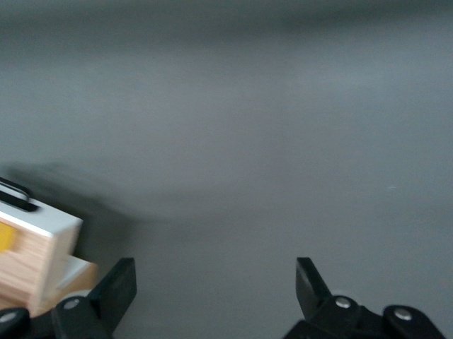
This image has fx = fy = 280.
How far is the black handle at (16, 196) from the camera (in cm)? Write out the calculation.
True span: about 3.9 cm
Opposite edges: (13, 205), (21, 186)
Span in pixels = sqrt((21 - 13)^2 + (205 - 186)^2) = 21 px
Depth = focal length * true span / span in pixels = 280 * 3.9 / 21 = 52.0 cm
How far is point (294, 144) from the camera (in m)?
0.551
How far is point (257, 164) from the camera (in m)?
0.570
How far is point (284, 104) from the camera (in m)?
0.536
